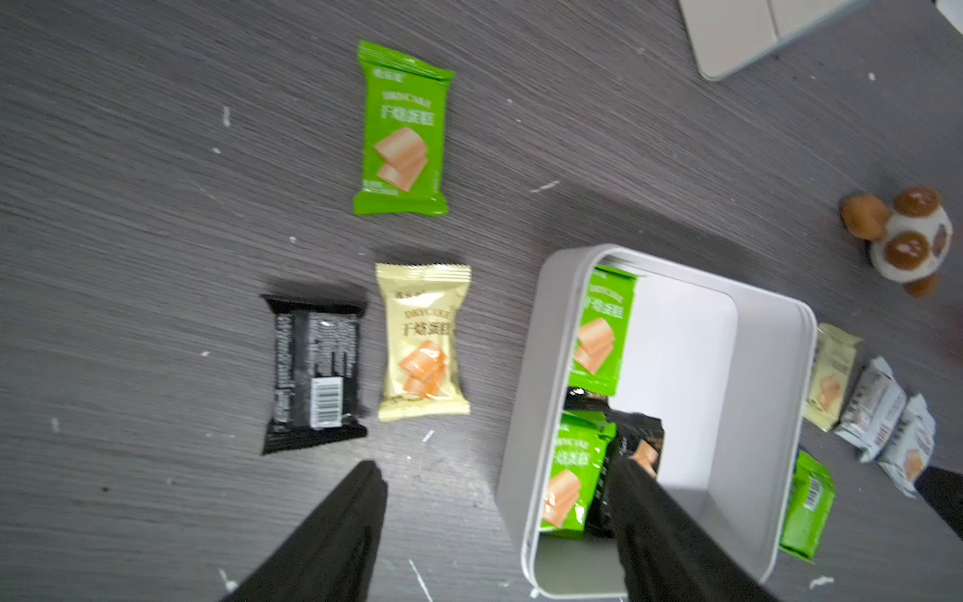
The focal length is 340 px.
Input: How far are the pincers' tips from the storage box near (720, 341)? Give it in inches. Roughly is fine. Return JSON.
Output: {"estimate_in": 10}
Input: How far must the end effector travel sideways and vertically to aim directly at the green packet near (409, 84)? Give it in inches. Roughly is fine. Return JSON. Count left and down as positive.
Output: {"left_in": 2, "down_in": -4}
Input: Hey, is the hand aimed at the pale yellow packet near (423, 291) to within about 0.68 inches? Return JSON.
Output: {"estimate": false}
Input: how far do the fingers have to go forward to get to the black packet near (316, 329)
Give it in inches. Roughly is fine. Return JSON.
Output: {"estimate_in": 4}
